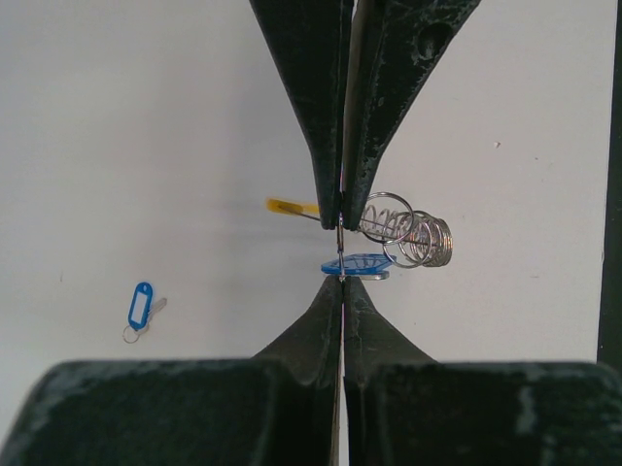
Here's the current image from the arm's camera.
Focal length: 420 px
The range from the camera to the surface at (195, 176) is 40.8 centimeters.
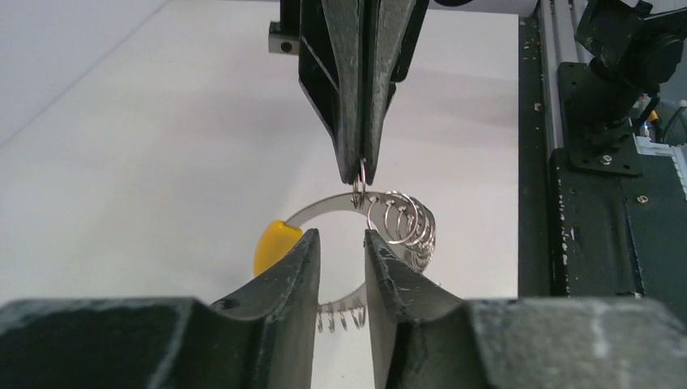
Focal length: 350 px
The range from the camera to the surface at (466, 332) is 3.4 centimeters.
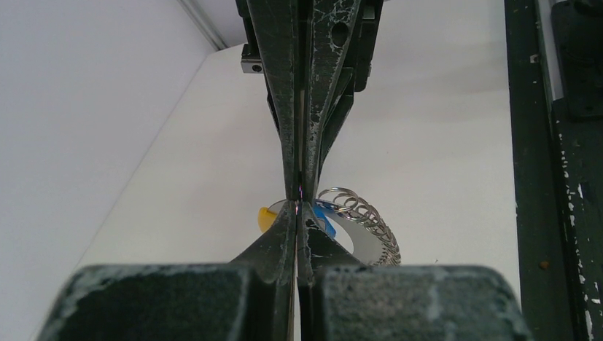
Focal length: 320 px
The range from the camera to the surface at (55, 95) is 57.2 centimeters.
